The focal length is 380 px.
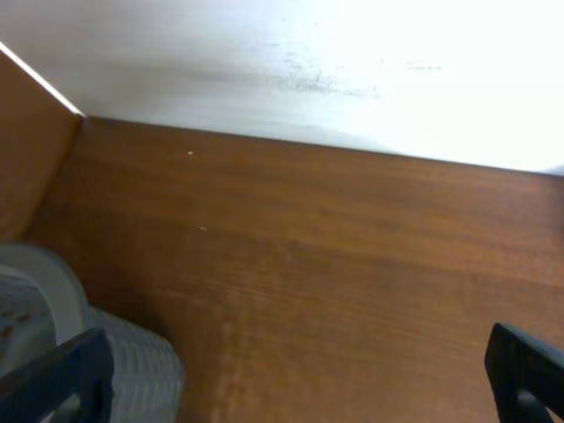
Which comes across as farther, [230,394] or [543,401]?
[230,394]

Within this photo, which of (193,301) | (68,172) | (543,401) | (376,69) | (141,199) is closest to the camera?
(543,401)

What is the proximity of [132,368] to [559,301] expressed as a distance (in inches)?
18.54

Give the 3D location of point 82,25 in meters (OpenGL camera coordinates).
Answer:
(-0.234, 0.219, -0.458)

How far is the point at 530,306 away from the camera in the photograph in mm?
434

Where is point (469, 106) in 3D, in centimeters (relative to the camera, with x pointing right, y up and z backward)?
(21.0, 11.8, -41.5)

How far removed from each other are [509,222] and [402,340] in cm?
20.7

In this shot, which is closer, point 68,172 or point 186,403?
point 186,403

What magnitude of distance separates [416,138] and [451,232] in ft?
0.432

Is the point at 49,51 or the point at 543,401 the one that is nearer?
the point at 543,401

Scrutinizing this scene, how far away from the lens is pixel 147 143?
62.1 cm

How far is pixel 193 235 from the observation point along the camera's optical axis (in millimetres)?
545

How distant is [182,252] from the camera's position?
1.762 ft

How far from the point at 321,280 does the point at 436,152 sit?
236mm

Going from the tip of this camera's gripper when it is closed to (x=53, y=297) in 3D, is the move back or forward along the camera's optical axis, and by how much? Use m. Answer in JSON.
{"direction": "forward", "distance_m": 0.143}

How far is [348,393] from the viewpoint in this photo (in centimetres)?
43.3

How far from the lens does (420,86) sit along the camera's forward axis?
1.342 feet

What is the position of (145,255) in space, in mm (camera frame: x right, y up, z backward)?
(-191, -62, -545)

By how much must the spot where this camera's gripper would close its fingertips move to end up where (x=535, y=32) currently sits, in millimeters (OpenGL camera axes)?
(213, 188, -218)

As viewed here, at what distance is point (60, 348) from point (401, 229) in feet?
1.519

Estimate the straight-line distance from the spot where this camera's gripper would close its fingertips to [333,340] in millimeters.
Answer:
388

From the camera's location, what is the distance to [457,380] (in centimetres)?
41.9

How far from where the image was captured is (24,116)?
58.9 cm

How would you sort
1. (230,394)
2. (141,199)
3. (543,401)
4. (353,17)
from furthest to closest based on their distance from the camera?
1. (141,199)
2. (230,394)
3. (353,17)
4. (543,401)

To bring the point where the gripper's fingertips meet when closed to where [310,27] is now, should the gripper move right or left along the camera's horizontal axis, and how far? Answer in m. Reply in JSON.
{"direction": "right", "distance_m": 0.024}

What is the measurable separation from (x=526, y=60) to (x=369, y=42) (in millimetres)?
147

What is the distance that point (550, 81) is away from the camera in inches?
13.95
